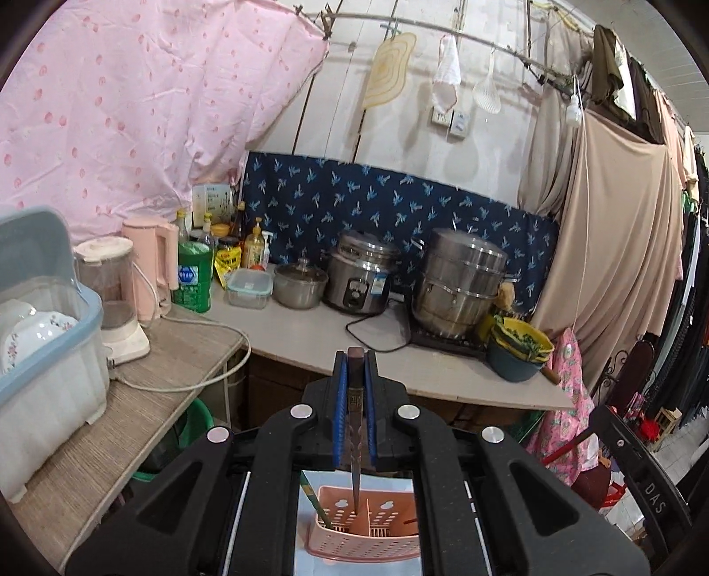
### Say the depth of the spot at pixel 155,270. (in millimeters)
Around 518 millimeters.

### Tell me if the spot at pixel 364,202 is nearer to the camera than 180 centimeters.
yes

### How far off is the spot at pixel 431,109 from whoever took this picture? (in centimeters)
I'd say 101.9 centimeters.

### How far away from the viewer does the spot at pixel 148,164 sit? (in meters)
Its depth is about 0.517 meters.

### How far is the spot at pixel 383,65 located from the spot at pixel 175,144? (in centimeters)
Somewhere around 81.3 centimeters.

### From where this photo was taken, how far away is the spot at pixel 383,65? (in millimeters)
Looks like 804 millimeters.

